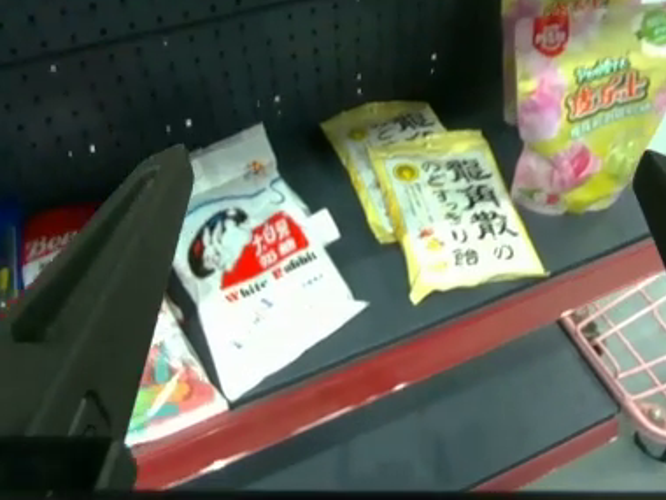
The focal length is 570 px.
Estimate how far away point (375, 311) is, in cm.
51.0
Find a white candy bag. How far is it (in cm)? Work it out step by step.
Position in the image: (253, 264)
Edge pixels: (188, 291), (316, 223)
Span in pixels = √((316 - 188)² + (291 - 223)²) = 145 px
Actual span ≈ 12.5 cm
Depth = focal length × actual span / span in pixels = 570 × 12.5 / 145 = 49.1 cm
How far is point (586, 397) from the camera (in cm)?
86.3
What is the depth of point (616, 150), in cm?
55.1
